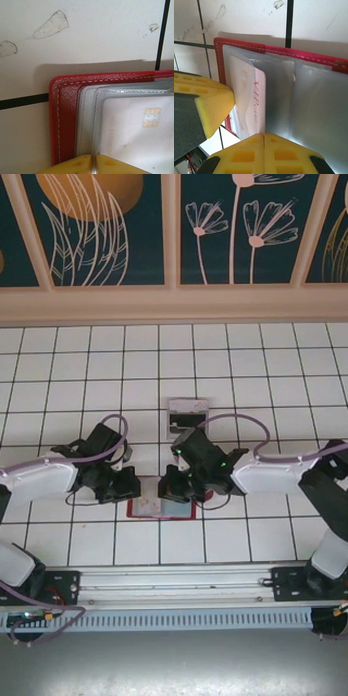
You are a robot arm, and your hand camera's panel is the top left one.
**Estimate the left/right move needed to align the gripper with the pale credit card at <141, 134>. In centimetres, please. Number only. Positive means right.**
2.7

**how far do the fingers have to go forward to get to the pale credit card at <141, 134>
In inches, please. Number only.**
0.2

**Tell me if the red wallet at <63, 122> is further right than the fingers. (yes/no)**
no

